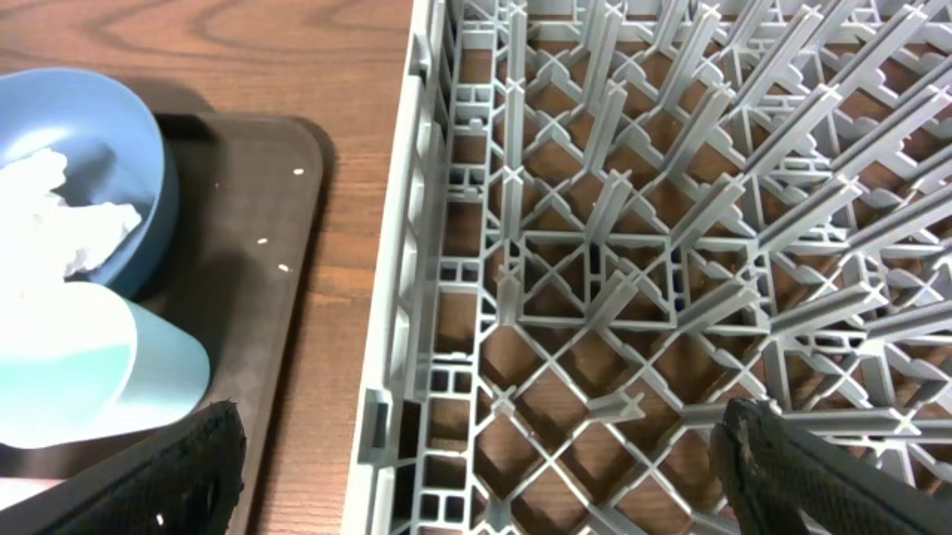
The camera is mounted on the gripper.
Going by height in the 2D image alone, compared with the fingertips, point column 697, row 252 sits higher.
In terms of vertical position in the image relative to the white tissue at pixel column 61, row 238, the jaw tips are further down.
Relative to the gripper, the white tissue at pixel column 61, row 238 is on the left.
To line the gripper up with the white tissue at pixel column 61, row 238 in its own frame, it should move 256 millimetres left and 37 millimetres down.
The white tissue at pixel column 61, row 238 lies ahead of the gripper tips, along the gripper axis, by 203 millimetres.
